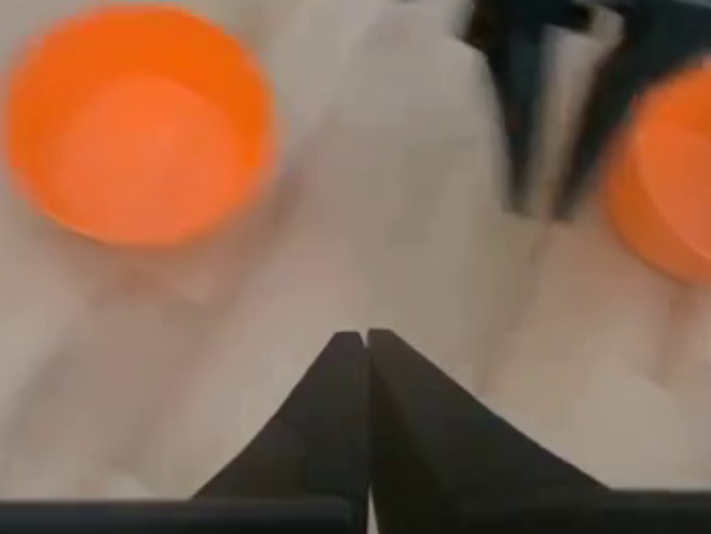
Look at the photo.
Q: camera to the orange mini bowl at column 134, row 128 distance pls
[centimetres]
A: 32.9 centimetres.
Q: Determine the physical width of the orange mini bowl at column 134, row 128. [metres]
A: 0.118 metres.
